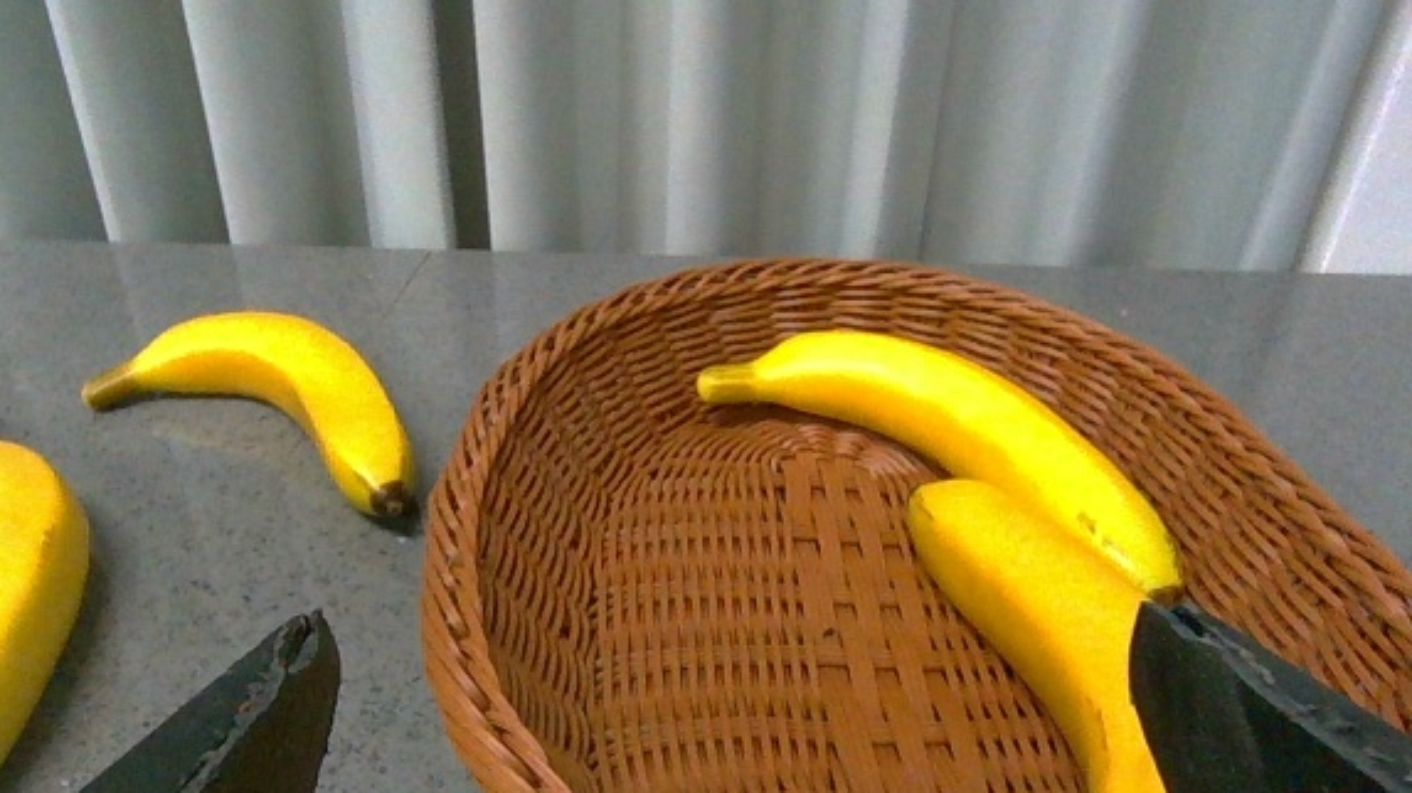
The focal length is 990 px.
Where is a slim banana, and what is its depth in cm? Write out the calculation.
Location: (910, 390)
Endpoints: (768, 351), (1158, 517)
Size in pixels = √((1158 − 768)² + (517 − 351)²) = 424 px
Physical size ≈ 15.8 cm
Depth = focal length × physical size ÷ size in pixels = 990 × 15.8 ÷ 424 = 36.9 cm
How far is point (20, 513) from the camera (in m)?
0.317
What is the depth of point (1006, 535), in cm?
28.8
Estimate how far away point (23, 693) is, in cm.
27.7
